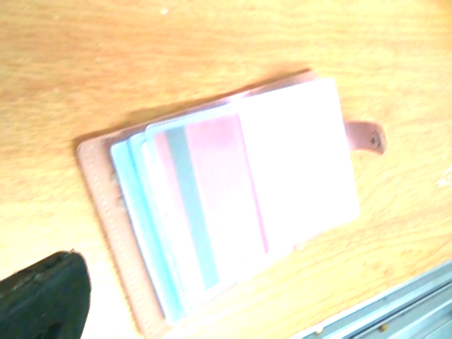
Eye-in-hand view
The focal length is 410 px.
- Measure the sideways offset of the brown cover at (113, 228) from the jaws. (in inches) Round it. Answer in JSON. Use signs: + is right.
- {"right_in": -3}
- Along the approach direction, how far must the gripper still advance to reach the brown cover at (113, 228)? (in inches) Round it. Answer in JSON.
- {"answer_in": 3}
